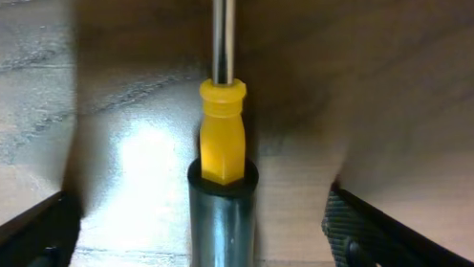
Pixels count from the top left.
### Vertically in the frame, which direction is the screwdriver at [222, 174] from the yellow handle at [222, 131]: down or up?
Down.

### With fingertips that can travel 0.05 m in a straight line, would the gripper fail to reach the thin metal shaft at [226, 6]? Reply YES or NO.
YES.

